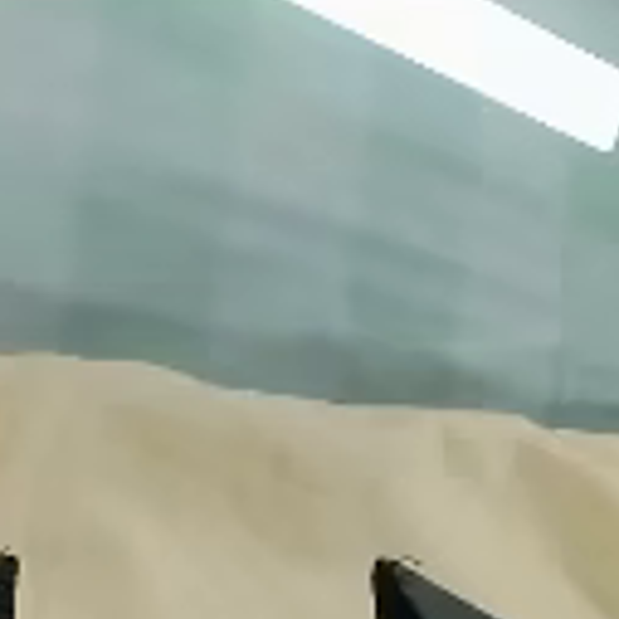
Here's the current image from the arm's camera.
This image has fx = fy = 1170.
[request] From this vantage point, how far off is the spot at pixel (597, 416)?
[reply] about 14.1 inches
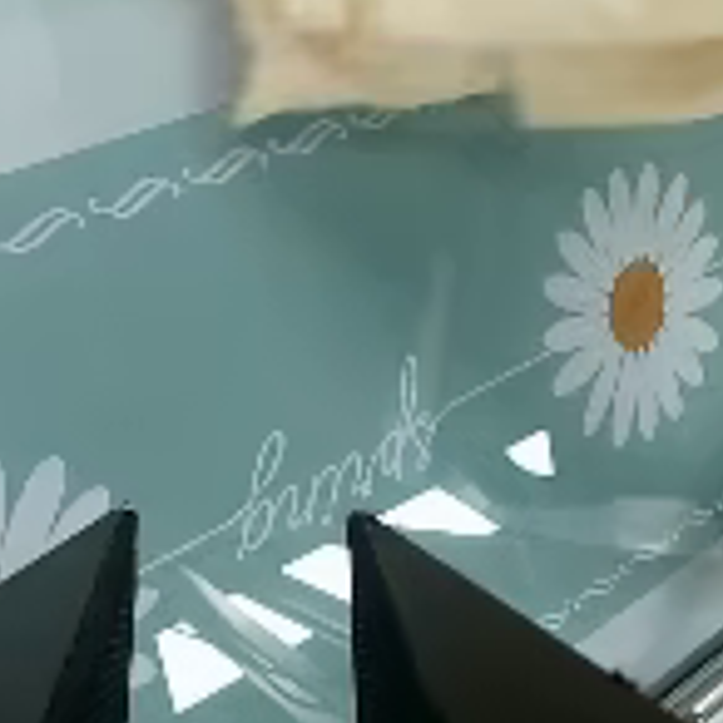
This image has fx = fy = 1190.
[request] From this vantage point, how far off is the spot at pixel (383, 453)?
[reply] about 17.1 inches
